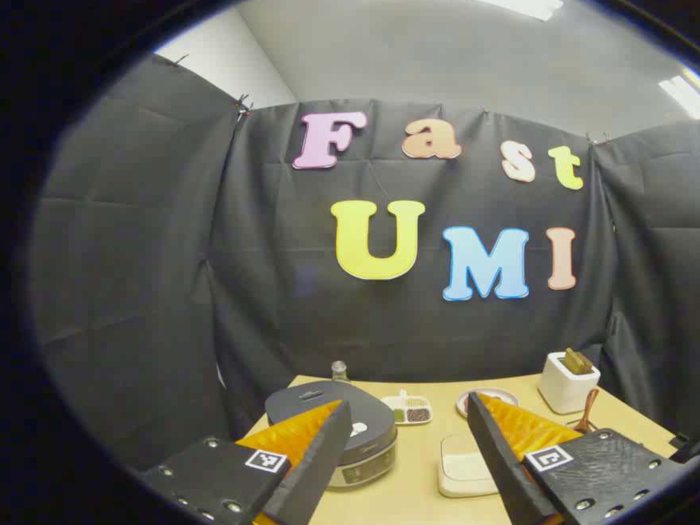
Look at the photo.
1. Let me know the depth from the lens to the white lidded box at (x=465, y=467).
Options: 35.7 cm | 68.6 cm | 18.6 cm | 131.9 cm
35.7 cm
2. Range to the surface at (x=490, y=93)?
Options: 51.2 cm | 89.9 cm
89.9 cm
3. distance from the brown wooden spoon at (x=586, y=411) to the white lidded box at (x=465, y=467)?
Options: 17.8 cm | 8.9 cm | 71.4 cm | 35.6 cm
35.6 cm
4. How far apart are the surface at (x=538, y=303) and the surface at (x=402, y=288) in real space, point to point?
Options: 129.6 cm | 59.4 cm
59.4 cm
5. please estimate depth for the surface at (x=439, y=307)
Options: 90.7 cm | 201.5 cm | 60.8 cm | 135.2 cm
90.7 cm
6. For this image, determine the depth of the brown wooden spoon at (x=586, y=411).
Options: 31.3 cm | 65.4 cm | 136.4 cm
31.3 cm
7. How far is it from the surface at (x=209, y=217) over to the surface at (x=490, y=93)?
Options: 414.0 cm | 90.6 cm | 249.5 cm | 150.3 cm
150.3 cm
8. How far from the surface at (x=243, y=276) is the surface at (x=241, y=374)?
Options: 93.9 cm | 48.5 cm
48.5 cm
